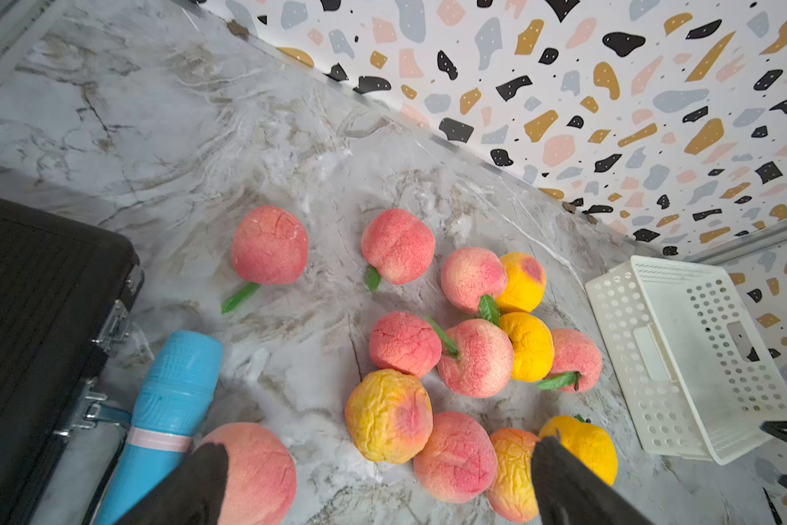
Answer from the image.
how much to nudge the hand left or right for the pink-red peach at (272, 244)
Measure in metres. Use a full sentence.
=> The horizontal offset in the image from the tool tip to the pink-red peach at (272, 244) is 0.086 m to the left.
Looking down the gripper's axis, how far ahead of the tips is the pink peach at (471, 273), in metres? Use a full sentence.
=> The pink peach at (471, 273) lies ahead of the gripper tips, along the gripper axis, by 0.246 m.
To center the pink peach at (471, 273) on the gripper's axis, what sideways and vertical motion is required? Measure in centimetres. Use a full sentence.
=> The alignment correction needed for the pink peach at (471, 273) in the gripper frame is 9.7 cm to the right and 7.2 cm down.
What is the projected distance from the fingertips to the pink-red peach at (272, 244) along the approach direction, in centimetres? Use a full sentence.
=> Along where the gripper points, the separation between its tips and the pink-red peach at (272, 244) is 18.5 cm.
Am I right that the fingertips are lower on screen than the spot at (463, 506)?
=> No.
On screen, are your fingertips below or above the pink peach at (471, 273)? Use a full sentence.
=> The fingertips appear below the pink peach at (471, 273) in the picture.
